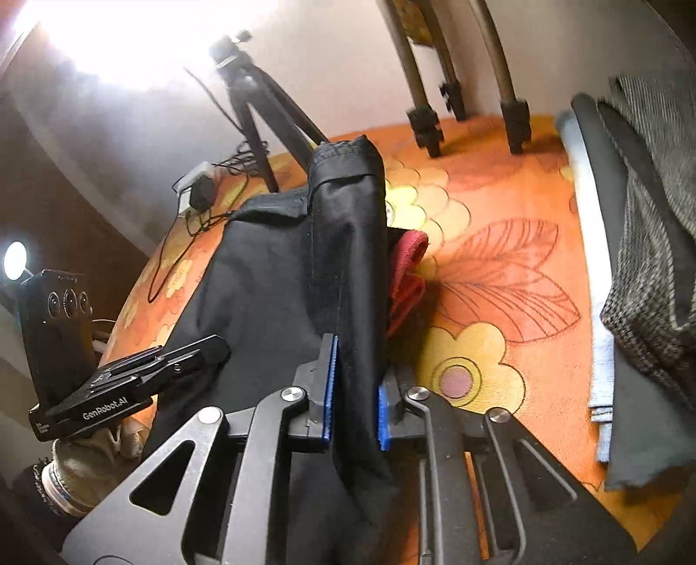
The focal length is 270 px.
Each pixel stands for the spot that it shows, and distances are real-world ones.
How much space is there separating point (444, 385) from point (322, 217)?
0.10 meters

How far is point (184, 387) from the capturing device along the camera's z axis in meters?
0.15

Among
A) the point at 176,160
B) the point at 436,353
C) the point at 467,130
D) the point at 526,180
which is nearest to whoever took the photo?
the point at 436,353

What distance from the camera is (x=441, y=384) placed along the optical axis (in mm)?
123

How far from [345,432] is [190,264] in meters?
0.34

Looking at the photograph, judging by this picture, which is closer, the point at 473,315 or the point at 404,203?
the point at 473,315

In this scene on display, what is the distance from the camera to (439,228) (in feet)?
0.60

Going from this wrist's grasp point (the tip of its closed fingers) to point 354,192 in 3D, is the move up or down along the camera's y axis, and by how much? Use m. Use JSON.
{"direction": "up", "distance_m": 0.073}

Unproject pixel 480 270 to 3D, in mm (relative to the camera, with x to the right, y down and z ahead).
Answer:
(80, -3, 150)

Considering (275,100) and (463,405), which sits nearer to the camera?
(463,405)

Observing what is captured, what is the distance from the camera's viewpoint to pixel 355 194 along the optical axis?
0.11 metres

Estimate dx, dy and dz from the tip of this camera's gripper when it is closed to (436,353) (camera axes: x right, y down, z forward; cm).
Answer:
(4.5, 0.5, 0.4)

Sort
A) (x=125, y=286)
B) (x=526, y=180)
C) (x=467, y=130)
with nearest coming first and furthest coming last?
(x=526, y=180), (x=467, y=130), (x=125, y=286)

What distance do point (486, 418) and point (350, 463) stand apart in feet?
0.17

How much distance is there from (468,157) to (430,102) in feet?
0.37

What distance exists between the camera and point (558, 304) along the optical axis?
11.4cm

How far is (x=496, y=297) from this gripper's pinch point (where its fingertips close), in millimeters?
86

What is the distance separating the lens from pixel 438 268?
16.4 cm

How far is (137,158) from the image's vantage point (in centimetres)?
53.5

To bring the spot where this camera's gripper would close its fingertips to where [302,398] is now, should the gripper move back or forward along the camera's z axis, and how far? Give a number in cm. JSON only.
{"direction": "back", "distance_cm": 5.5}

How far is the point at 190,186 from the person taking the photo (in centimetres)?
44.5

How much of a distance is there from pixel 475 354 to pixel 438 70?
290 mm

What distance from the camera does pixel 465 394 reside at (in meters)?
0.11

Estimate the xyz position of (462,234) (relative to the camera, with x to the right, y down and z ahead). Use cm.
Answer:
(7.7, -2.9, 17.1)

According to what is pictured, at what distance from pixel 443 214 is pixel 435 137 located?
89mm

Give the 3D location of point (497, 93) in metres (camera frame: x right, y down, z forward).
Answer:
(0.166, -0.205, 0.215)

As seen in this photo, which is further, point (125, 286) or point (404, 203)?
point (125, 286)
